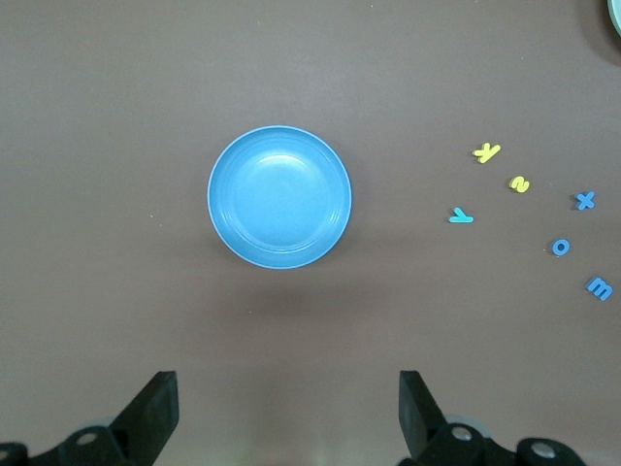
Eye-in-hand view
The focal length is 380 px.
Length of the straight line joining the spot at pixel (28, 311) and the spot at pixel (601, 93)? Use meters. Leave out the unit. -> 0.891
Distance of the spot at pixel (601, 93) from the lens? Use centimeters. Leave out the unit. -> 51.6
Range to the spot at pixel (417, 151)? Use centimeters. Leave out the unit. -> 52.9
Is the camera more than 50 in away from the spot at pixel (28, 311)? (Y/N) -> N
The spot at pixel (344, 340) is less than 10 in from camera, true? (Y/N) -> N
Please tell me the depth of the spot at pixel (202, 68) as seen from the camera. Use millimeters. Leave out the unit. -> 500
